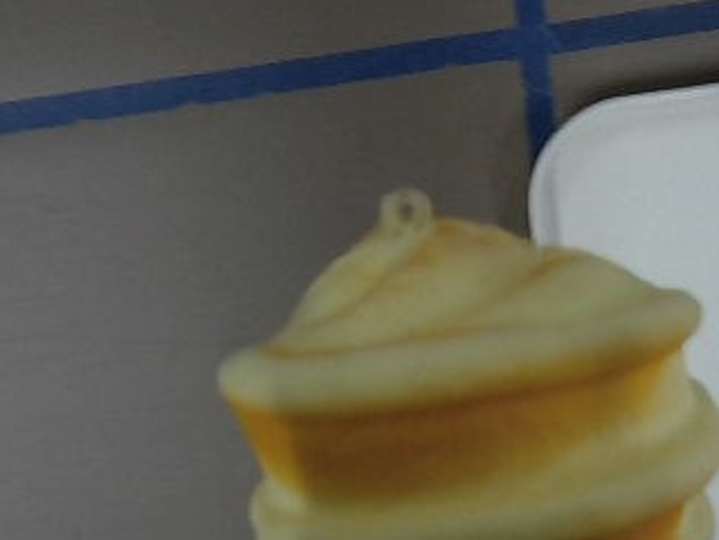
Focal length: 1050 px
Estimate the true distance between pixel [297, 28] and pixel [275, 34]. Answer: 0.008 m
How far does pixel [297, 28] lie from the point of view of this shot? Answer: 0.345 m
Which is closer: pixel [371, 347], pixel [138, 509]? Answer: pixel [371, 347]
